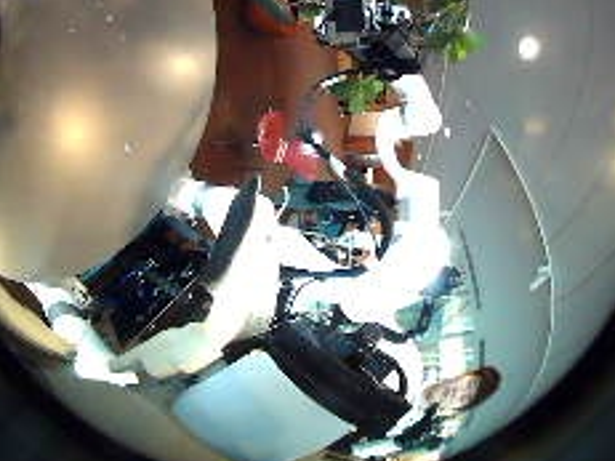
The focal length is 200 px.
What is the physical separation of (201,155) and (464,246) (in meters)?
3.929

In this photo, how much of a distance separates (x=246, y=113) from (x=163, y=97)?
1633 mm

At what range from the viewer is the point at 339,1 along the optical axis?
0.352 ft

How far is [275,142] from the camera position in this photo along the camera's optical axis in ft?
5.353

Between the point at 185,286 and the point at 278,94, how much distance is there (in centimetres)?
249.7

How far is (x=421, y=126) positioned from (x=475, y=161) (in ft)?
11.244

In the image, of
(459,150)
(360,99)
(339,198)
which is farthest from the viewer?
(459,150)

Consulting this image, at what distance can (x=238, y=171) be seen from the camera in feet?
6.212

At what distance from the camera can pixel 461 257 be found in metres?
3.147

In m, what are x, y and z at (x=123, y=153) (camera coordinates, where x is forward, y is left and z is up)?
(0.303, 0.375, 0.105)

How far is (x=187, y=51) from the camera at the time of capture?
0.309 m

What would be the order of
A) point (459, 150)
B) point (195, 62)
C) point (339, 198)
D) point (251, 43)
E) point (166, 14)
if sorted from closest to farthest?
point (166, 14) < point (195, 62) < point (251, 43) < point (339, 198) < point (459, 150)

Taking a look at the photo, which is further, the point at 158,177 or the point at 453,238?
the point at 453,238

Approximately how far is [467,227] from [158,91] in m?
4.027

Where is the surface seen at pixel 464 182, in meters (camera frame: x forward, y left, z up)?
(3.022, -2.733, 0.507)

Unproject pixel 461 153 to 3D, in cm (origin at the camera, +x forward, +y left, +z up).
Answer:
(298.0, -281.7, 103.6)

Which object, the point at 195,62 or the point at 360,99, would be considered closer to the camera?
the point at 195,62

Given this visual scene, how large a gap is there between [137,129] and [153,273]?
1.055ft

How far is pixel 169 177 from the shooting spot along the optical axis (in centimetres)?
43.5

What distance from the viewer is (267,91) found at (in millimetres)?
1918

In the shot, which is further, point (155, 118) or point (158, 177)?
point (158, 177)

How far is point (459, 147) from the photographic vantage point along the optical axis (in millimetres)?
3059

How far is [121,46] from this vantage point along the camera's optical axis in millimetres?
174
